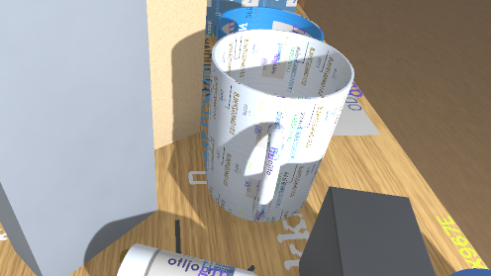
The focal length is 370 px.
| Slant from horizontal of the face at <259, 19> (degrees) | 87° |
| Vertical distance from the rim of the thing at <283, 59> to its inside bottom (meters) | 0.117 m |
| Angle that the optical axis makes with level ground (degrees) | 39° |
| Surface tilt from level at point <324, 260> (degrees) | 90° |
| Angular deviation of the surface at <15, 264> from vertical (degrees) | 90° |
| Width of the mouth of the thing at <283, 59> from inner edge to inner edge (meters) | 0.096 m |
